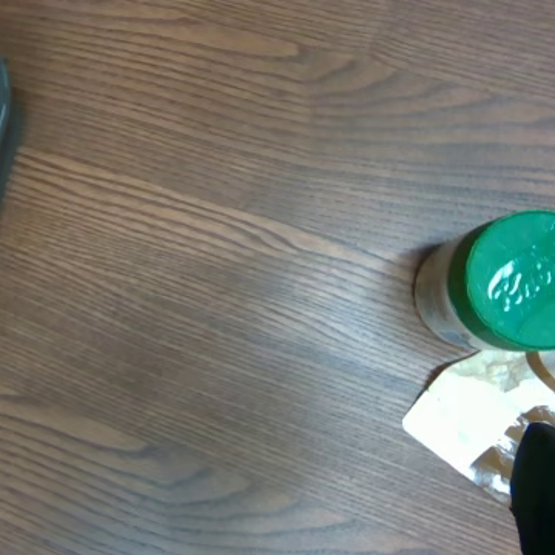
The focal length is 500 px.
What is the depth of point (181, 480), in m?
0.32
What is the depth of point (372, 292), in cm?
31.6
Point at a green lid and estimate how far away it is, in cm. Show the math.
Pixel: (531, 275)
Opposite edges: (532, 211), (532, 349)
Span in pixels = 349 - 211 = 138 px
Physical span ≈ 6.3 cm
Distance = focal length × physical span / span in pixels = 500 × 6.3 / 138 = 22.8 cm
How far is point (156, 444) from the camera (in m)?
0.32
